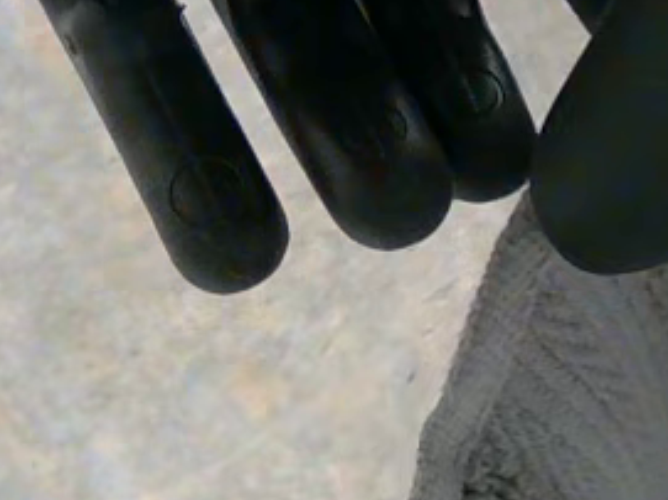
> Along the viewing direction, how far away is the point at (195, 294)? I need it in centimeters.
72.4 cm
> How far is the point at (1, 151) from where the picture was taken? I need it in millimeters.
723 mm
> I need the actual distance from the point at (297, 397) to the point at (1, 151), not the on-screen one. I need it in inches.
10.6 in
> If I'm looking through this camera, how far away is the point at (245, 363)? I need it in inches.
28.5 in
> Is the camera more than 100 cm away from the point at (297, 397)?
No
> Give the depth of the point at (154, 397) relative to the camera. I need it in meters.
0.722 m
